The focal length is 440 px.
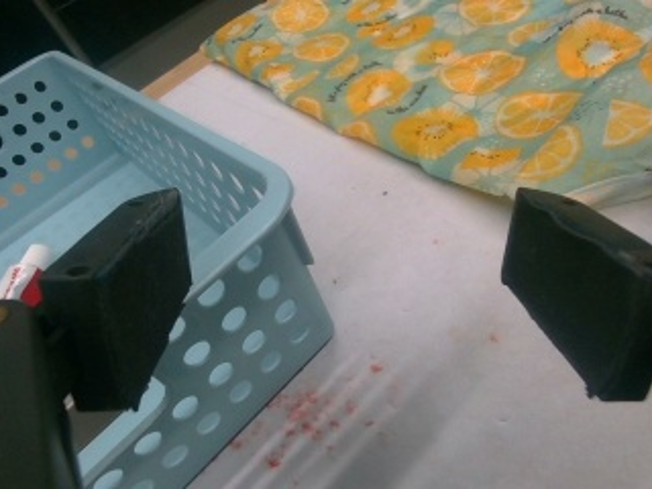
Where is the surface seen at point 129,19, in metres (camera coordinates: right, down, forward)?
(-0.675, -0.774, 1.508)

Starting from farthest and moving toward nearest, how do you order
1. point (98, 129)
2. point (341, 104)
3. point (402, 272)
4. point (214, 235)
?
point (98, 129)
point (341, 104)
point (214, 235)
point (402, 272)

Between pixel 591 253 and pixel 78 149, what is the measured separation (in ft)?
1.133

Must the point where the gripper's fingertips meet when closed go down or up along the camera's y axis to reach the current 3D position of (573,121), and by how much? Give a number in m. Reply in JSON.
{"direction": "up", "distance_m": 0.050}

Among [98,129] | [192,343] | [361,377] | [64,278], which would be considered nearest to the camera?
[64,278]

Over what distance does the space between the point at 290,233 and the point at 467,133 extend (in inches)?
5.61

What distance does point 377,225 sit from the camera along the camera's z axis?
219 mm

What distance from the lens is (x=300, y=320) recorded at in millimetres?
163

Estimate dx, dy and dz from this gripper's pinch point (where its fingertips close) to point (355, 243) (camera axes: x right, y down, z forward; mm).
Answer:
(10, 4, 109)

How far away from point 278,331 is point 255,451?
0.049 meters

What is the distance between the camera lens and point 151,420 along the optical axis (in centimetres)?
12.8

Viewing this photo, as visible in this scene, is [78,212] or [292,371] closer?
[292,371]

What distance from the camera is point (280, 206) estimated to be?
11.8 cm

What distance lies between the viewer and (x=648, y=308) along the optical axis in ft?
0.227

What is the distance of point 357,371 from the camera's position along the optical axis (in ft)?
0.568

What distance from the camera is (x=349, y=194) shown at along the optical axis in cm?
24.0

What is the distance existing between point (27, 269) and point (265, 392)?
6.60 inches

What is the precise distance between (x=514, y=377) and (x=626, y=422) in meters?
0.034

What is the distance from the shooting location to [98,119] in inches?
12.54

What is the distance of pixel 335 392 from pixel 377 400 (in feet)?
0.057

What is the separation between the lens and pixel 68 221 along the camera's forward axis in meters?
0.308

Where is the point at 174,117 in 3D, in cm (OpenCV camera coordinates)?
(-6.0, -5.1, 17.5)

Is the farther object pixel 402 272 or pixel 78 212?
pixel 78 212

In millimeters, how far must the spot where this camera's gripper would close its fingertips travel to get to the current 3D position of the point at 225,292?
43

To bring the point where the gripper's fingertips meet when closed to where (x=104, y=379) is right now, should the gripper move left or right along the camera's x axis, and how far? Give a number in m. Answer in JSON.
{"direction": "left", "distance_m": 0.041}

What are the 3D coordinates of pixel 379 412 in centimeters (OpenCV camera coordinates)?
(2.0, 6.1, 16.0)

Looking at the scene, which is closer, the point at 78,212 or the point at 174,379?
the point at 174,379
